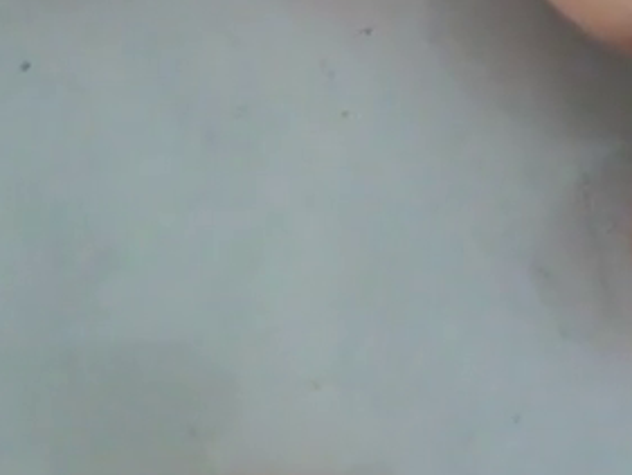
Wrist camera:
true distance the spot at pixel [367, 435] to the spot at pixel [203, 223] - 4.2 cm.
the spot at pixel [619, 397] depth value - 17.8 cm.
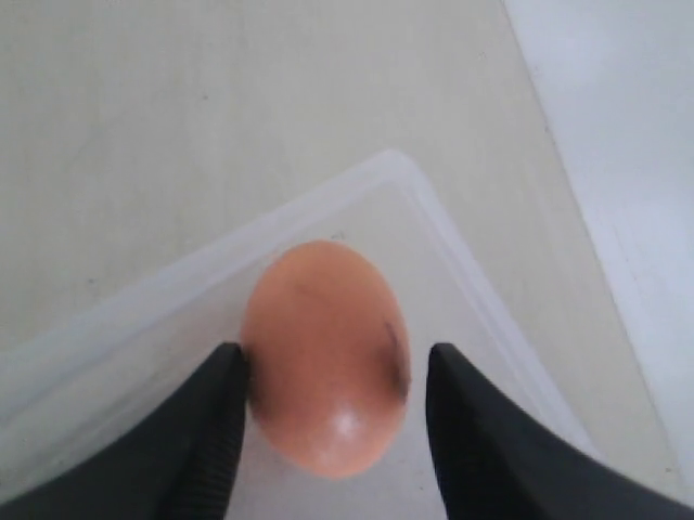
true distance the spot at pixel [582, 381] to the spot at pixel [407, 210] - 12.7 cm.
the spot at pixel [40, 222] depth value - 12.9 cm.
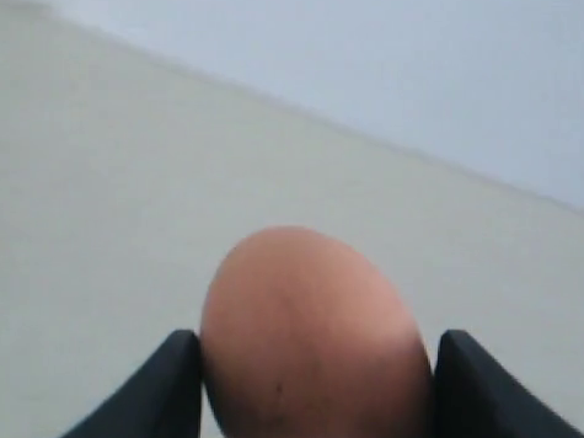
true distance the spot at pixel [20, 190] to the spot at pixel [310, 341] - 25.9 cm.
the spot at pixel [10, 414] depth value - 25.9 cm.
